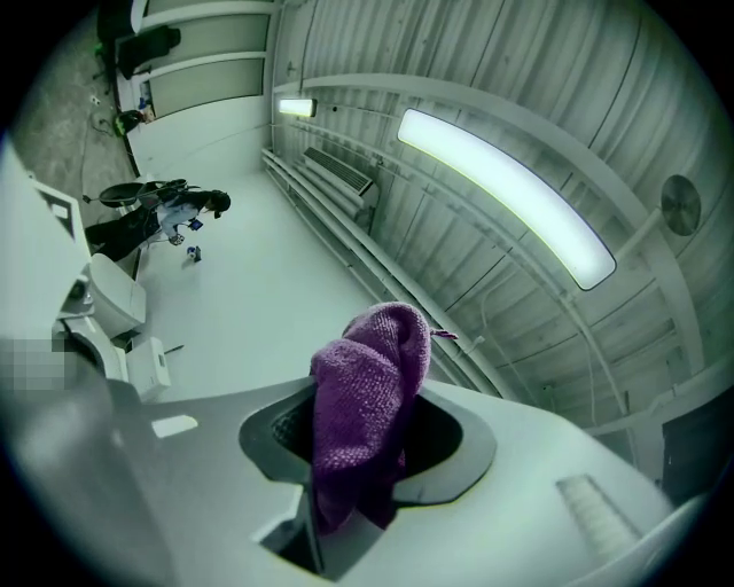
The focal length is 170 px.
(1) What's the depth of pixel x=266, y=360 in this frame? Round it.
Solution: 1.2 metres.
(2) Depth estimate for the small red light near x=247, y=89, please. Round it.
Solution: Not in frame.
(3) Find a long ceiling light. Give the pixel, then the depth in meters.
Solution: x=506, y=188, 0.5 metres
